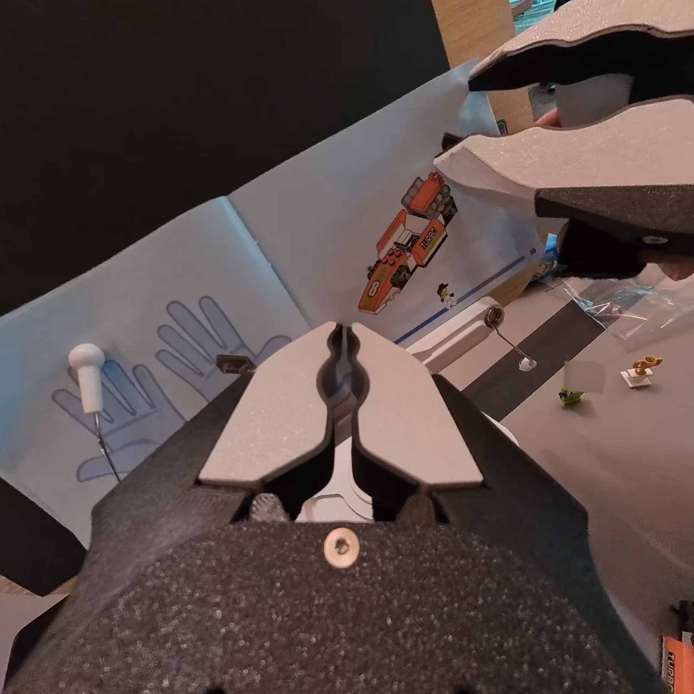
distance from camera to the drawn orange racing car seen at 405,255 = 0.143 m
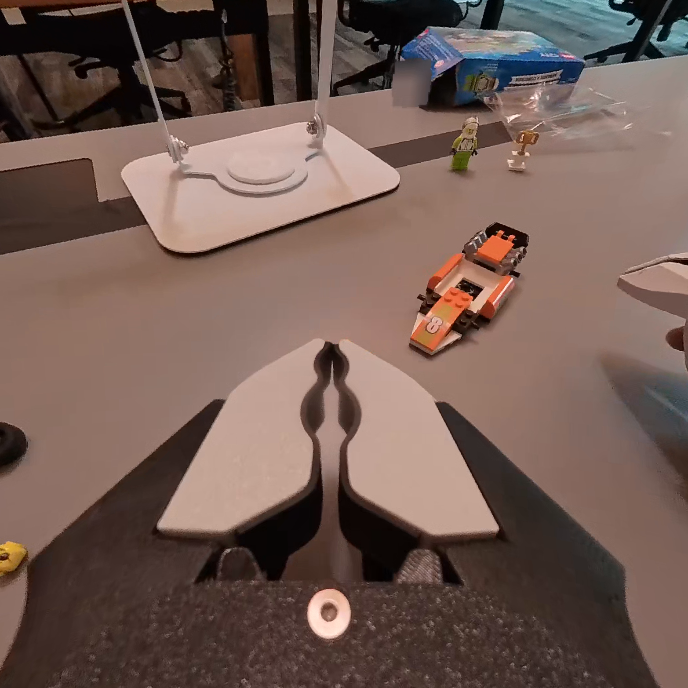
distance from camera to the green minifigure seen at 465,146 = 0.355 m
